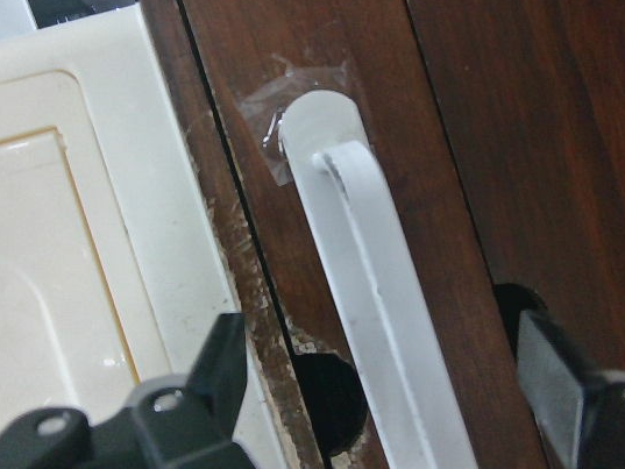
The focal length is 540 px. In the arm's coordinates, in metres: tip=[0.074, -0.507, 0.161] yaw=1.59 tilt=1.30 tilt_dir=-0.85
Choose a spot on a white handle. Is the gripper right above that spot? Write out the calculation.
White handle: pixel (341, 184)
Where the gripper would land: (397, 314)
Gap right in the image ≈ -0.037 m
Gap up in the image ≈ 0.021 m
Image right, in the arm's axes = (cos(yaw), sin(yaw)) = (cos(1.59), sin(1.59)) = (-0.019, 1.000)
Image up, in the arm's axes = (-sin(yaw), cos(yaw)) = (-1.000, -0.019)
Move = gap right × image right + gap up × image up = -0.037 × (-0.019, 1.000) + 0.021 × (-1.000, -0.019) = (-0.020, -0.037) m
New position = tip + move = (0.074, -0.507) + (-0.020, -0.037) = (0.054, -0.544) m
Distance to move = √((-0.020)² + (-0.037)²) = 0.042 m
Lined up (within 0.02 m)? 0.042 ≥ 0.02, so no
